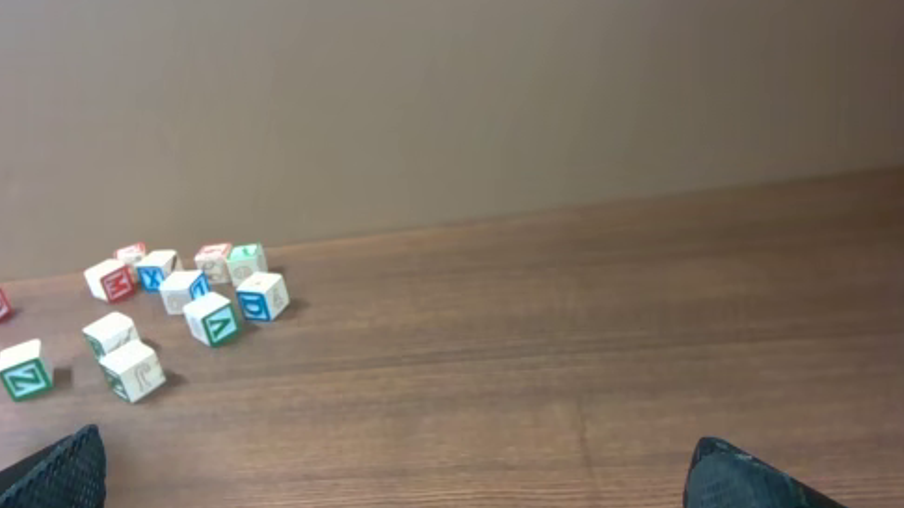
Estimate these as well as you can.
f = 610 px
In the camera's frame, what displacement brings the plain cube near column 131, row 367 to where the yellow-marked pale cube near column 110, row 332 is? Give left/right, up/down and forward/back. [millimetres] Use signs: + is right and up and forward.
-38, +18, +49
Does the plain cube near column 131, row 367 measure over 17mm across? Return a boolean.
true
